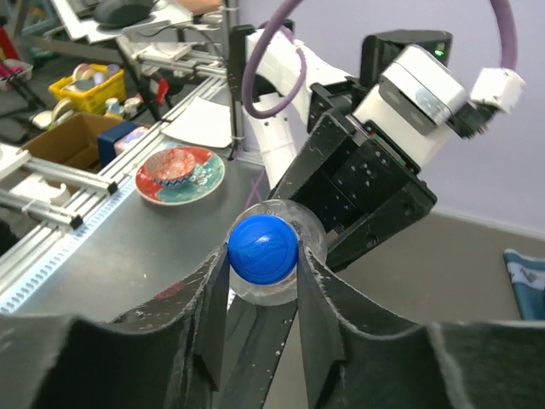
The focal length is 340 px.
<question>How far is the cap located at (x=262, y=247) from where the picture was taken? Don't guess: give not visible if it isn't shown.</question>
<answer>135 mm</answer>
